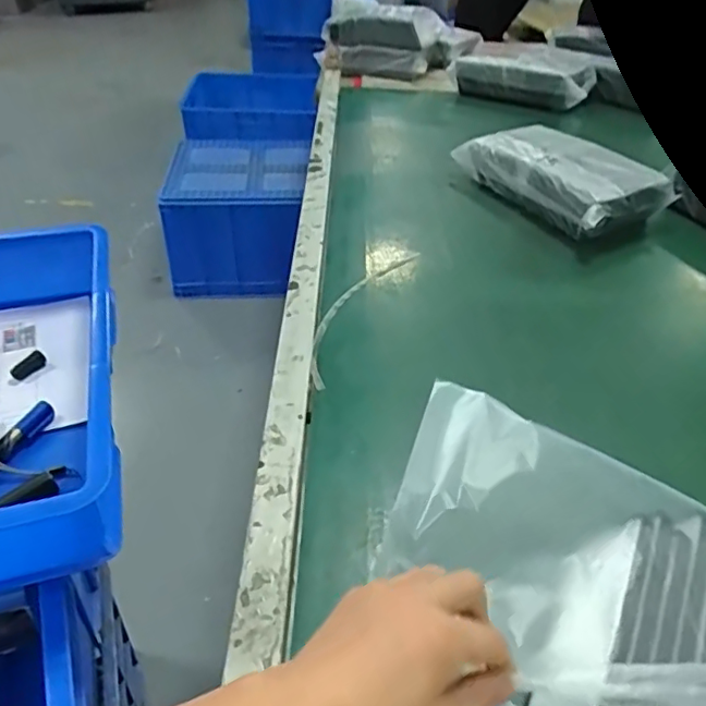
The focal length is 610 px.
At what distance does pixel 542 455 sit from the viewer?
50.2 centimetres

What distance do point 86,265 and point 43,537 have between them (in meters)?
0.392

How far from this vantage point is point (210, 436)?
1838 mm

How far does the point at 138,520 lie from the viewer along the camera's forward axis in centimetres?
193.4

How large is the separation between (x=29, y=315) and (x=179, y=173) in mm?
1348

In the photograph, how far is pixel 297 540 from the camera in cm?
52.9

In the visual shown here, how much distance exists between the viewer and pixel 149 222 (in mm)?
2251

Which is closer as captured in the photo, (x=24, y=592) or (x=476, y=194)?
(x=24, y=592)

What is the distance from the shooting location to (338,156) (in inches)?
44.91

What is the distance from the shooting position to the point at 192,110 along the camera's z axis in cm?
226.9

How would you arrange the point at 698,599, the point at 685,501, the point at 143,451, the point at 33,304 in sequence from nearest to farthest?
the point at 698,599 < the point at 685,501 < the point at 33,304 < the point at 143,451

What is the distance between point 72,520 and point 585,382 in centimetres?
62.4

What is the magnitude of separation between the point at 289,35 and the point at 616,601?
7.866 ft

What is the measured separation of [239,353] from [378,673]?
64.37 inches

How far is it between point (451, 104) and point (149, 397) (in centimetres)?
124.0

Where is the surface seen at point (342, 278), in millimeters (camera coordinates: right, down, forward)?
(-14, -103, 836)

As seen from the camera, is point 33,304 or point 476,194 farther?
point 476,194

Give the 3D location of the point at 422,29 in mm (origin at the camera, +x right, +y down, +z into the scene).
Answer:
(182, -848, 1597)

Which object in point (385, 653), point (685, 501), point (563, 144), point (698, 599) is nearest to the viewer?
point (385, 653)

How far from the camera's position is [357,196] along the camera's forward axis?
3.383 feet

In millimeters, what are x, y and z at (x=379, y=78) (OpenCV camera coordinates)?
(72, -736, 1634)

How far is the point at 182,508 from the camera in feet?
6.207

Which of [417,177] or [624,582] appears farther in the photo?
[417,177]
